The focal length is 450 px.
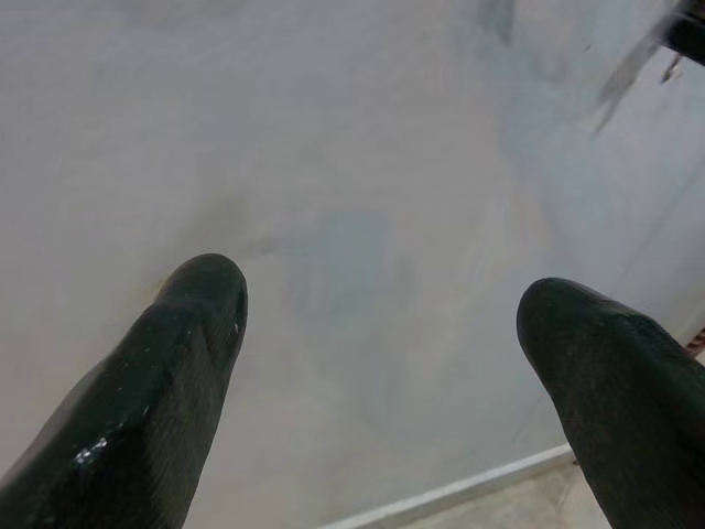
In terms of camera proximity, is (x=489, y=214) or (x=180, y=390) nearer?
(x=180, y=390)

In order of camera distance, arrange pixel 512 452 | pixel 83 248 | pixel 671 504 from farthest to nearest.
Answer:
pixel 512 452 → pixel 83 248 → pixel 671 504

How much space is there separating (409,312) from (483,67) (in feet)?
0.75

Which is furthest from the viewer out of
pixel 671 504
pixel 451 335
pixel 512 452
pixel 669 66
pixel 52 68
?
pixel 512 452

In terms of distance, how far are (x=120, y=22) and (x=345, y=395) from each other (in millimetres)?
397

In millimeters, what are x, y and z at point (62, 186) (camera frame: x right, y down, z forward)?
(-159, -45, 239)

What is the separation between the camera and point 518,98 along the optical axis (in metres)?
0.31

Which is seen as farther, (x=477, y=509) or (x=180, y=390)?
(x=477, y=509)

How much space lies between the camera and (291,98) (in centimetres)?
25.1

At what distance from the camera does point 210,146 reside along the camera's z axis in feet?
0.83

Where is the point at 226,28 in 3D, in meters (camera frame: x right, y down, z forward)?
(-0.064, -0.118, 0.216)

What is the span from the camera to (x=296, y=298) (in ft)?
1.19

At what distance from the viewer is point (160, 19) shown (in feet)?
0.67

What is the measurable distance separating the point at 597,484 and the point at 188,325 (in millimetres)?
74

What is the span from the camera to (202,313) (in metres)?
0.08

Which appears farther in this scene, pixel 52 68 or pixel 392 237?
pixel 392 237

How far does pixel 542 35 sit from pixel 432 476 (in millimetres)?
748

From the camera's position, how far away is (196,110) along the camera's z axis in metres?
0.24

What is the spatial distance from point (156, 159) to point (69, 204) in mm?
55

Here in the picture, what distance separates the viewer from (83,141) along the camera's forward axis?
22.7 centimetres

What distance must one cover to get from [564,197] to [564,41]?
0.15 metres

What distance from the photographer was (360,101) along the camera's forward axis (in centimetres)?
26.9

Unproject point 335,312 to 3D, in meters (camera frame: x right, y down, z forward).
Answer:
(-0.018, 0.038, 0.390)
